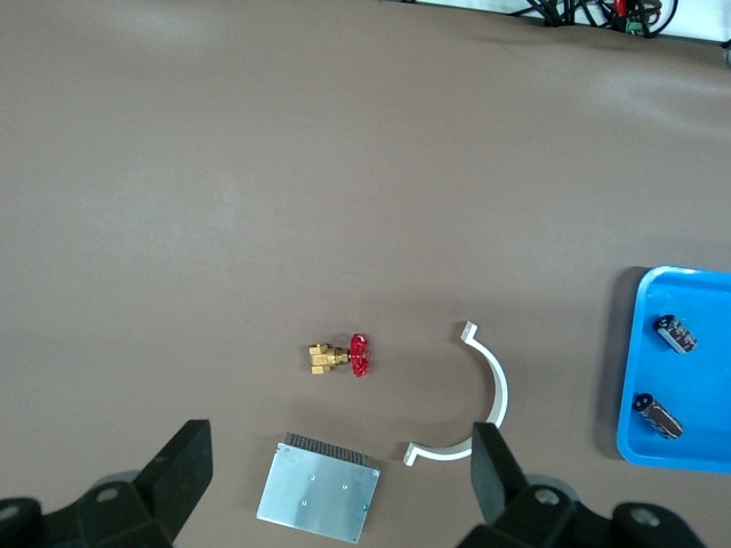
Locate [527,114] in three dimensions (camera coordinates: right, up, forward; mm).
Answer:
(207, 216, 579)

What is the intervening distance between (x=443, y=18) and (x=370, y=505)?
64.2cm

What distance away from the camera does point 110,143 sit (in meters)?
0.54

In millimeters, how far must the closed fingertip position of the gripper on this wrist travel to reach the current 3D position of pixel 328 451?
420

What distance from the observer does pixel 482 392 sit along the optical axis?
58.6 centimetres

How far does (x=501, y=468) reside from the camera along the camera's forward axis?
0.391ft

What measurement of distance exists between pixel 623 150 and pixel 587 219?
106 mm

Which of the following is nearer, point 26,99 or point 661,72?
point 26,99

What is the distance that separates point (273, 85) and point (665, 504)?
2.530ft

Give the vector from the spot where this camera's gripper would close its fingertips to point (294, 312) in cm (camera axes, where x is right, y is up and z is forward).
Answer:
(-8.6, 2.0, 40.2)

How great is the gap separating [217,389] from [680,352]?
0.60 m

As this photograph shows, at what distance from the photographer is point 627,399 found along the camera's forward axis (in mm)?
567

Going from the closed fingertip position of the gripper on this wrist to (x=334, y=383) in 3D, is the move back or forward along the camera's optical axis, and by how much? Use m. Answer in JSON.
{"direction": "forward", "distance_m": 0.408}

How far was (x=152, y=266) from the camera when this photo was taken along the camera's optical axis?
1.813 feet

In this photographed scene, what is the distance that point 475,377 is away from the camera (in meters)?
0.58

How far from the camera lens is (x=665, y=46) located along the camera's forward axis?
59.1 cm

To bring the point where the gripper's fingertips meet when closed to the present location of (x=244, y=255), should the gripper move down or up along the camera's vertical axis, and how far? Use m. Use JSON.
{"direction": "up", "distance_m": 0.092}

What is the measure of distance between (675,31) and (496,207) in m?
0.34

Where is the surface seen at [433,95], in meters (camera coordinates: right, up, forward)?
(0.083, 0.237, 0.570)

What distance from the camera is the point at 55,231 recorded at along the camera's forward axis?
21.39 inches

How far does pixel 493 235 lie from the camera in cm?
58.0

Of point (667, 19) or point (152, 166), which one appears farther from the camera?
point (667, 19)

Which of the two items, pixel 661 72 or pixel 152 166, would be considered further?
pixel 661 72

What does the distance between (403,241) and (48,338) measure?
462 mm

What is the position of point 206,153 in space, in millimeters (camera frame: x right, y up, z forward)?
(-204, 157, 552)
